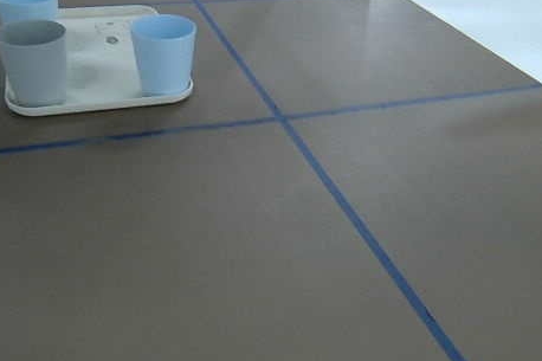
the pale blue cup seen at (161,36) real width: 6.7 cm
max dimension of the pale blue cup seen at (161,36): 9.8 cm
